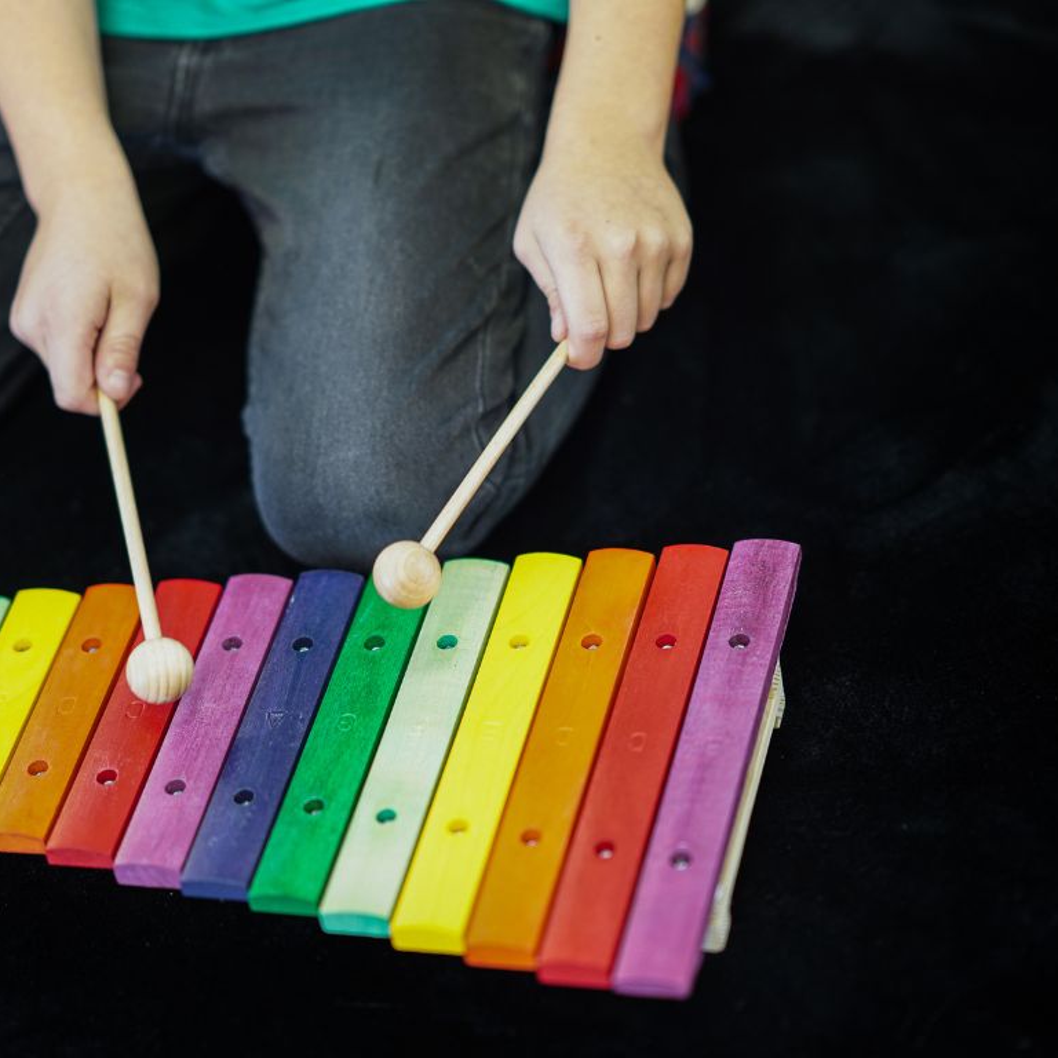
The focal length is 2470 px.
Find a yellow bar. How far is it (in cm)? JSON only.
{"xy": [485, 758], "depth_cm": 98.6}
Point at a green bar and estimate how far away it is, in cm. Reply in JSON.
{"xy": [413, 751], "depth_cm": 99.6}
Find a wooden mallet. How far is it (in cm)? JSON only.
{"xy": [154, 649], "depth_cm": 102.2}
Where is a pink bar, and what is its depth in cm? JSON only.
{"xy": [710, 773], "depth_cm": 95.7}
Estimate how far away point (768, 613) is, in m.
1.007
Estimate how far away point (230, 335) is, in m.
1.344
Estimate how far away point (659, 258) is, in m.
1.056
